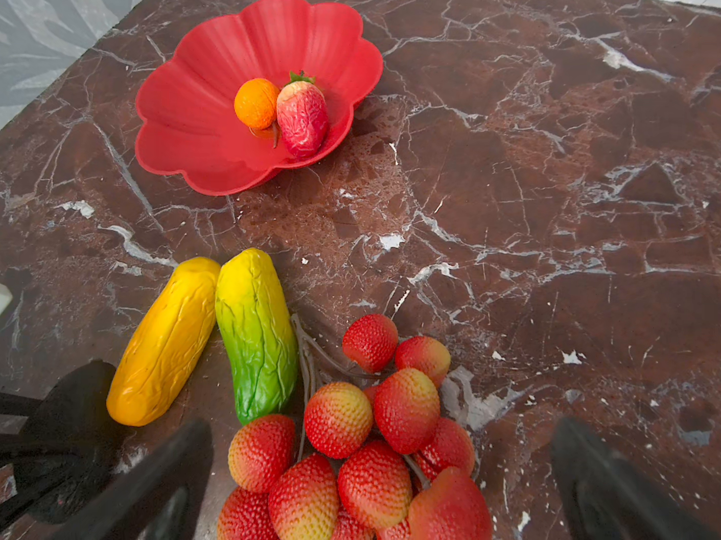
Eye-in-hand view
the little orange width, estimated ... 0.042 m.
